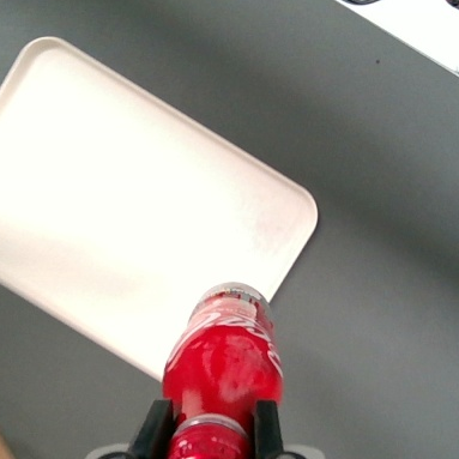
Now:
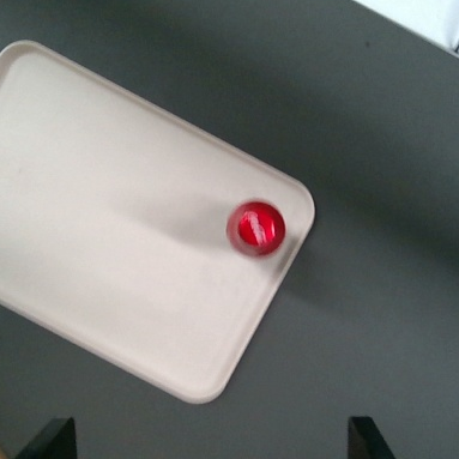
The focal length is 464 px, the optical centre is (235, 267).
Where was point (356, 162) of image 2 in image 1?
[360, 173]
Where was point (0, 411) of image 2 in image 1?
[0, 392]
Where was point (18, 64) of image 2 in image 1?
[42, 58]
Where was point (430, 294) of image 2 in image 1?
[424, 304]
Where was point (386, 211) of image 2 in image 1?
[386, 222]
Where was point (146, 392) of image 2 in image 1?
[143, 382]
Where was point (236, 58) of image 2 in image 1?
[252, 66]
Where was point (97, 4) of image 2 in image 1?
[122, 6]
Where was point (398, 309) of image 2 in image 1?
[392, 317]
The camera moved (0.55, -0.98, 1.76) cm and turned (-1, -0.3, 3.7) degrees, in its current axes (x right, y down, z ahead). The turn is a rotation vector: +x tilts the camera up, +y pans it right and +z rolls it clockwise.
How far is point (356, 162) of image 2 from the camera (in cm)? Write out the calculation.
Same point in image 1: (360, 173)
Lens distortion: small
Without the rotation = (360, 173) rotated by (1, 0.3, -3.7) degrees = (356, 156)
Shift in y = 156 - 162 = -6 px, too small to triangulate
Depth by eye ≈ 50.4 cm
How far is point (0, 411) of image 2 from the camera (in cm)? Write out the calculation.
Same point in image 1: (0, 392)
Lens distortion: small
Without the rotation = (0, 392) rotated by (1, 0.3, -3.7) degrees = (12, 398)
Shift in y = 398 - 411 = -13 px
Pixels from centre = 398 - 267 = 131 px
Depth = (focal length × move down - pixels from centre × move ahead) / shift = (464 × (-0.98) - 131 × 1.76) / (-13) = (-454.72 - 230.56) / (-13) = -685.28 / (-13) = 52.7 cm
